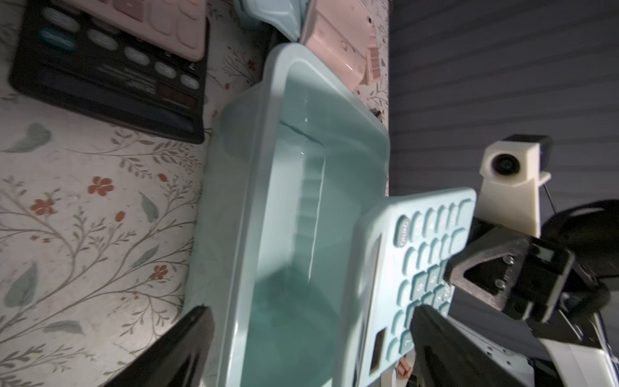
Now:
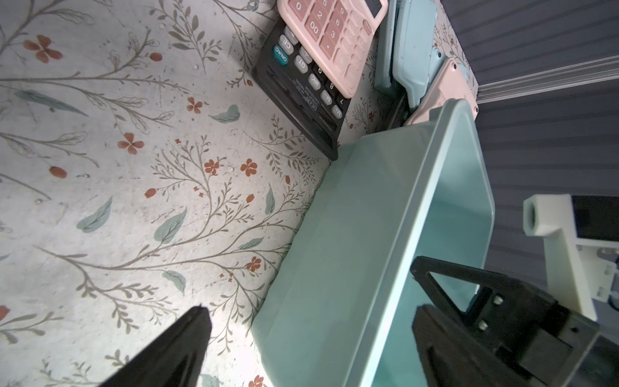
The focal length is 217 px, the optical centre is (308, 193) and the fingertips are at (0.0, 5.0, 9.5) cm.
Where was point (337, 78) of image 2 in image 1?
[165, 42]
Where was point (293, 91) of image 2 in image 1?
[106, 81]
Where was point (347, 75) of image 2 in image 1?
[181, 33]
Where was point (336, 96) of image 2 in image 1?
[181, 63]
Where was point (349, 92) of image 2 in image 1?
[192, 54]
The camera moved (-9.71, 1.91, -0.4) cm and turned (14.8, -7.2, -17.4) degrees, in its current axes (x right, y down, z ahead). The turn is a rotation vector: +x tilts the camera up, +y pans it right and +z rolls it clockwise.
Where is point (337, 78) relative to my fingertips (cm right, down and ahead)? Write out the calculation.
In image 1: (165, 42)
Lens distortion: small
Without the rotation = (165, 42) rotated by (-14.8, 7.2, 17.4) degrees = (251, 95)
Shift in x = 251 - 337 = -86 px
Pixels from centre = 251 - 308 = -57 px
Depth = (focal length × move right - pixels from centre × move ahead) / shift = (217 × (-9.71) - (-57) × (-0.4)) / (-86) = (-2107.07 - 22.8) / (-86) = -2129.87 / (-86) = 24.8 cm
Right of the camera ≈ 3.3 cm
Down from the camera ≈ -12.3 cm
Offset = (right, down, depth) - fingertips = (3.3, -12.3, 24.8) - (0.0, 5.0, 9.5) = (3.3, -17.3, 15.3) cm
Between the fingers? no
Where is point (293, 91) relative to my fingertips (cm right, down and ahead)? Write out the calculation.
In image 1: (106, 81)
Lens distortion: small
Without the rotation = (106, 81) rotated by (-14.8, 7.2, 17.4) degrees = (195, 111)
Shift in x = 195 - 293 = -98 px
Pixels from centre = 195 - 308 = -113 px
Depth = (focal length × move right - pixels from centre × move ahead) / shift = (217 × (-9.71) - (-113) × (-0.4)) / (-98) = (-2107.07 - 45.2) / (-98) = -2152.27 / (-98) = 22.0 cm
Right of the camera ≈ -1.6 cm
Down from the camera ≈ -9.6 cm
Offset = (right, down, depth) - fingertips = (-1.6, -9.6, 22.0) - (0.0, 5.0, 9.5) = (-1.6, -14.6, 12.5) cm
Between the fingers? no
